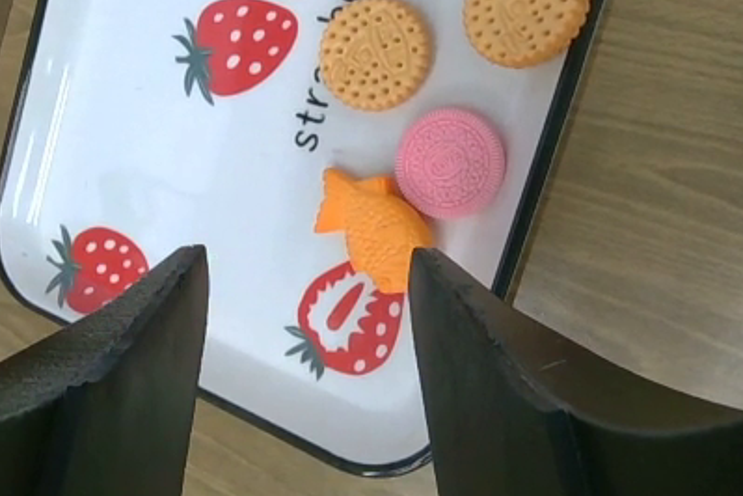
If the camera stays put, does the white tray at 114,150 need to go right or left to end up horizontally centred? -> right
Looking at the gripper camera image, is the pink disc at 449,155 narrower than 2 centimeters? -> no
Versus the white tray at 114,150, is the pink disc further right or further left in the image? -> right
